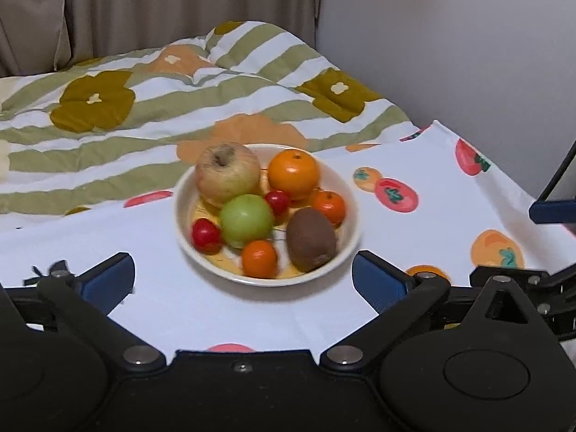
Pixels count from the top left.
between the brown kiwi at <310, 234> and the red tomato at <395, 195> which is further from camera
The red tomato is further.
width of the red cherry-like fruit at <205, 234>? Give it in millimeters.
28 millimeters
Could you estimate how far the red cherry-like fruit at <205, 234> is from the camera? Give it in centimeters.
32.6 centimeters from the camera.
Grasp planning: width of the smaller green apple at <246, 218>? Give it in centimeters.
Around 5.1 centimeters, I'd say.
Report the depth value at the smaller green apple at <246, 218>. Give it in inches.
I'd say 12.5 inches.
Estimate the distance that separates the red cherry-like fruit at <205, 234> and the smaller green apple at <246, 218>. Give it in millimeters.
About 44 millimeters, straight-line.
